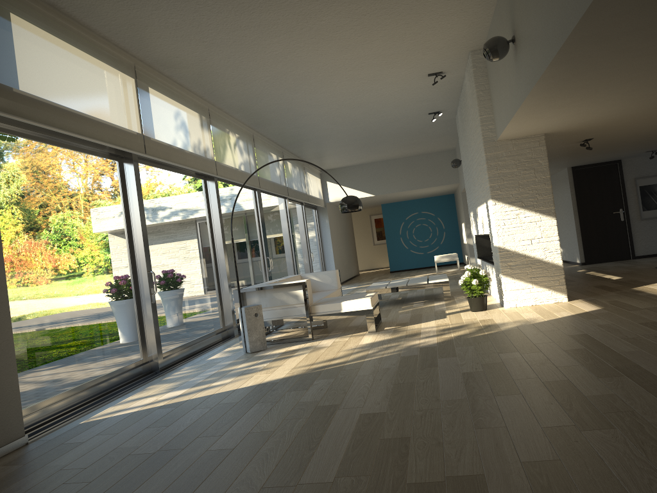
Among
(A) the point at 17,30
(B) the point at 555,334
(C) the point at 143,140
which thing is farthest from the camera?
(C) the point at 143,140

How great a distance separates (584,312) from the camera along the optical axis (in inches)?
222

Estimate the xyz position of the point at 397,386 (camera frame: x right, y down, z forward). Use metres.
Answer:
(0.45, 0.96, 3.72)

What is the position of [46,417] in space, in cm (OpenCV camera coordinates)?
(-197, 124, 397)

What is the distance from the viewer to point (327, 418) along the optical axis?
10.5 ft

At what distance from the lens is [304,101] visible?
311 inches

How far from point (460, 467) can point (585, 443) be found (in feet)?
1.78

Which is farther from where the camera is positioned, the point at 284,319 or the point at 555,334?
the point at 284,319

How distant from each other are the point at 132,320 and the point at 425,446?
3573 mm

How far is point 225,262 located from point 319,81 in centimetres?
257

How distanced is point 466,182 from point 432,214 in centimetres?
788

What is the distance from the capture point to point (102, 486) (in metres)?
2.61

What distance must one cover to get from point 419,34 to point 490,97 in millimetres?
1289

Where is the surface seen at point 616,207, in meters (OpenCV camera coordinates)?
(5.62, -0.63, 11.11)

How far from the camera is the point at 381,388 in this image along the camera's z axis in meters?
3.71

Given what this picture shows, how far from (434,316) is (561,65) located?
3674mm

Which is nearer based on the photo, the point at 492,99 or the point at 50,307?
the point at 50,307

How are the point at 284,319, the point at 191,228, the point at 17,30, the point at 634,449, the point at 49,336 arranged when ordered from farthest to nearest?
the point at 191,228, the point at 284,319, the point at 49,336, the point at 17,30, the point at 634,449

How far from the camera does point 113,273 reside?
5.12 meters

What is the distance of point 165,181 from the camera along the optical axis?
6209mm

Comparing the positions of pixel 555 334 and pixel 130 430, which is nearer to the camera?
pixel 130 430

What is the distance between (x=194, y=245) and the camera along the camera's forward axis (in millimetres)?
6738

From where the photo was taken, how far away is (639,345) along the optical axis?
3.94 m
